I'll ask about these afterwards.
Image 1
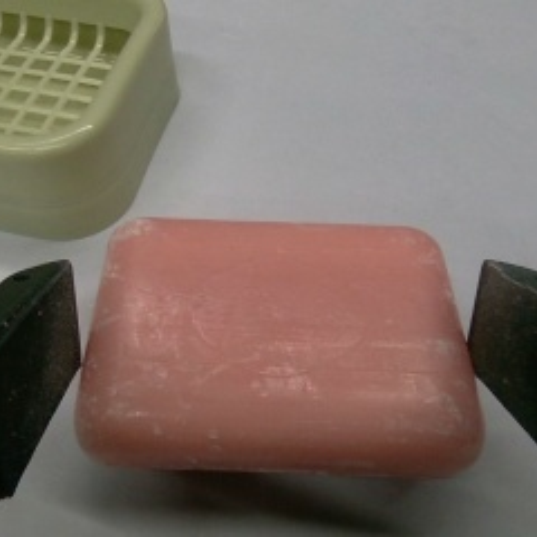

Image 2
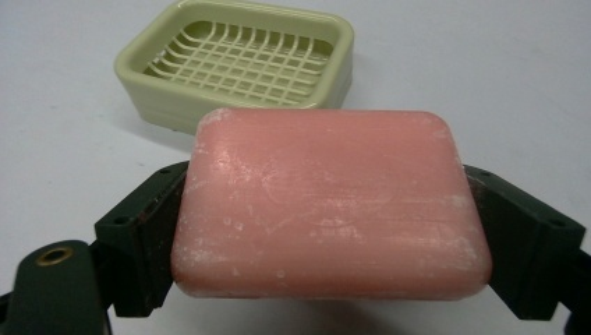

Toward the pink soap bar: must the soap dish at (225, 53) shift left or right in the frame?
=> right
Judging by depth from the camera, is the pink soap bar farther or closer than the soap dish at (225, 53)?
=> closer
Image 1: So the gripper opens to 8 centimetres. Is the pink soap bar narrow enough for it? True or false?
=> true
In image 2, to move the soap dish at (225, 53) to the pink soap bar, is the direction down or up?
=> down
